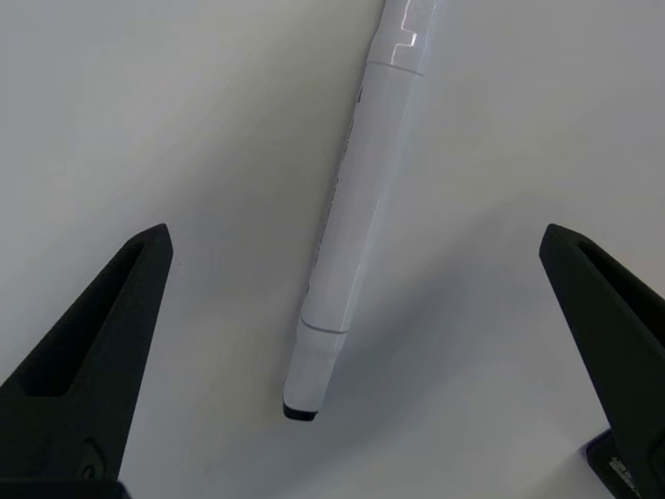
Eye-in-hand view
Input: How far away does the surface at (185, 416) sit from the point where this was shot, in m?
Output: 0.178 m
Input: The surface at (409, 453) further away than the surface at (63, 82)? Write 1 for yes and 0 for no.
Output: 1
Input: Find the distance between the marker @ (356, 204) and the camera. Answer in m.
Output: 0.147 m
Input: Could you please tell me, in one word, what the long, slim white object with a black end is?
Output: Marker
Input: Give me the difference in range between the surface at (254, 491) and the surface at (429, 175), the first being farther. Answer in m.
Output: 0.032 m
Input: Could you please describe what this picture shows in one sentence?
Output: A white marker with a black end lies on a plain pale surface between the two dark fingers of an open gripper, with part of a black object visible in the lower right corner.
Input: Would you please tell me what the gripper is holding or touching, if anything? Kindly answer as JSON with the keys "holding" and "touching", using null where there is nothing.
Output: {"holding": null, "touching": null}
